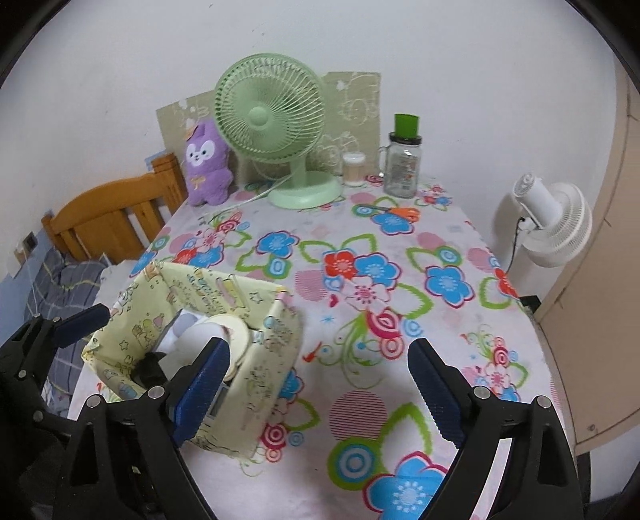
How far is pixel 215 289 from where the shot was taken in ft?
0.812

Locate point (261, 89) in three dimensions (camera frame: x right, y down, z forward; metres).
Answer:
(-0.088, -0.290, 0.300)

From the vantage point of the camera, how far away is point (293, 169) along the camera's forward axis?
0.506 metres

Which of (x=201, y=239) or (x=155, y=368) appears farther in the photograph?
(x=201, y=239)

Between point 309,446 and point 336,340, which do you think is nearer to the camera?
point 309,446

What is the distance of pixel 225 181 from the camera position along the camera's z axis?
0.537m

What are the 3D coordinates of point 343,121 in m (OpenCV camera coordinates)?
(0.064, -0.374, 0.521)

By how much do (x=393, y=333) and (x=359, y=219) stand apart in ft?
0.819

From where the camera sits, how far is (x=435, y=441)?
182mm

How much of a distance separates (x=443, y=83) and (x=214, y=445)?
756 millimetres

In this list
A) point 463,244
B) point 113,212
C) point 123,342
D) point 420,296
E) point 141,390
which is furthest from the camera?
point 113,212

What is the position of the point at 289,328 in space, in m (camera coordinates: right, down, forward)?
(-0.027, 0.051, 0.227)

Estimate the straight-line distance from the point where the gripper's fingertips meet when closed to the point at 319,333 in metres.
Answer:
0.165

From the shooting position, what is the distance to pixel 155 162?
52.6 cm

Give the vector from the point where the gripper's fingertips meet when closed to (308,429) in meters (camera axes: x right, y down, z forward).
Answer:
(-0.011, 0.117, 0.080)

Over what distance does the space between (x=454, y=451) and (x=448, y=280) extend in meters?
0.238

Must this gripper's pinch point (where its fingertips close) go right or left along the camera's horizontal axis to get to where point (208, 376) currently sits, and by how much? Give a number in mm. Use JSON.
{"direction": "left", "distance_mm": 46}

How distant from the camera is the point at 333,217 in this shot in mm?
470

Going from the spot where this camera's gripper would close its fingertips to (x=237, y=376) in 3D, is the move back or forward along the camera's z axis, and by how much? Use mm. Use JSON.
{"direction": "forward", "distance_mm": 30}

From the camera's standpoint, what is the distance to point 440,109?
467 millimetres

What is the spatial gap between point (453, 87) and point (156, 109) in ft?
2.584

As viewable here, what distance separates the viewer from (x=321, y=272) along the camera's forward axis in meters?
0.361

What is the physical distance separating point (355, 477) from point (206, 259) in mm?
397

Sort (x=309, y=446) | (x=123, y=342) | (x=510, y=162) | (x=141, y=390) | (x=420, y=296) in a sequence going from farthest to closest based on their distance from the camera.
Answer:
(x=510, y=162)
(x=420, y=296)
(x=123, y=342)
(x=309, y=446)
(x=141, y=390)

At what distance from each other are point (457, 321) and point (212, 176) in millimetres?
574

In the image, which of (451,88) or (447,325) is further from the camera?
(451,88)

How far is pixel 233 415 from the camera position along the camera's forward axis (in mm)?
143
